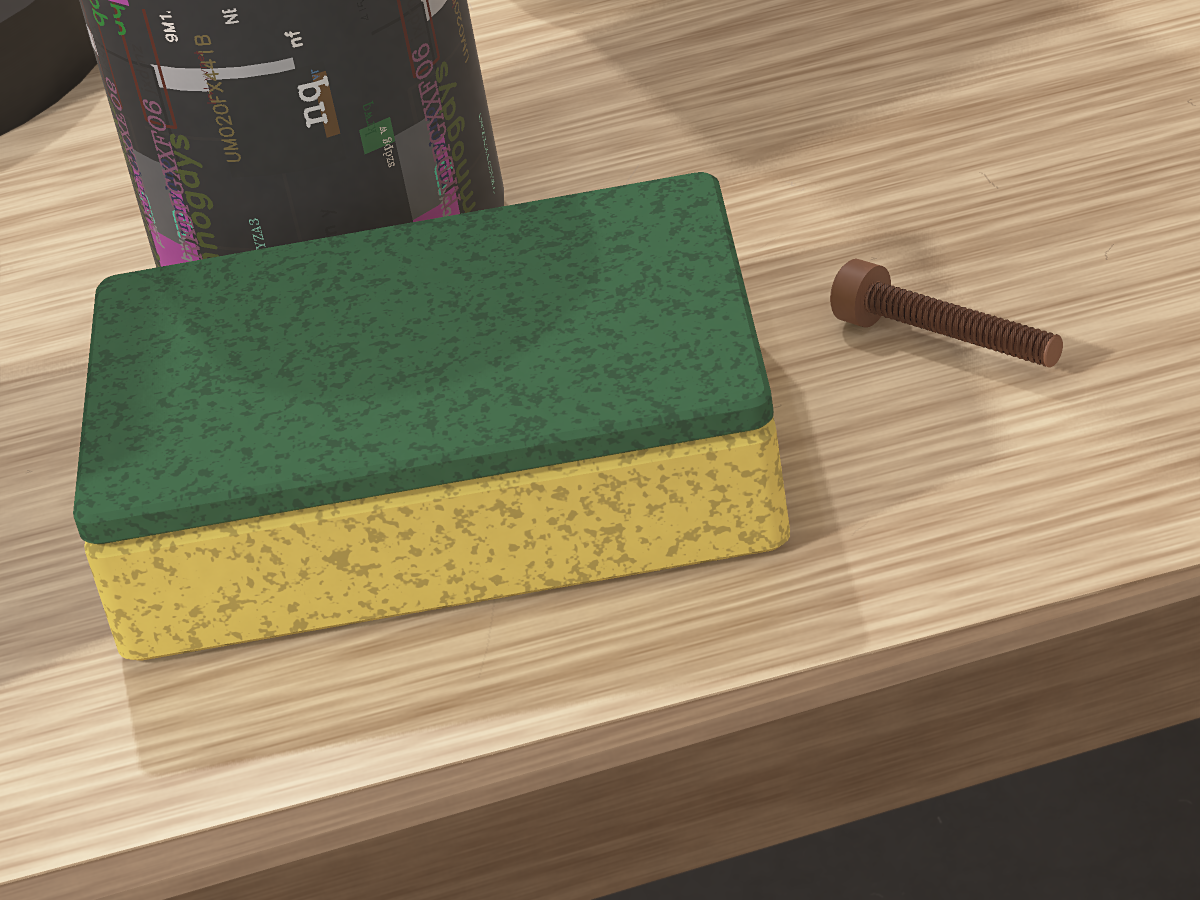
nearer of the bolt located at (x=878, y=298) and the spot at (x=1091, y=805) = The bolt located at (x=878, y=298).
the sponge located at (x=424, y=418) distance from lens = 44.4 centimetres.
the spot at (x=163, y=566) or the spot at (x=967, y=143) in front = The spot at (x=163, y=566).
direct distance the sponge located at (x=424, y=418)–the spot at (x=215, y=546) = 3.9 centimetres.
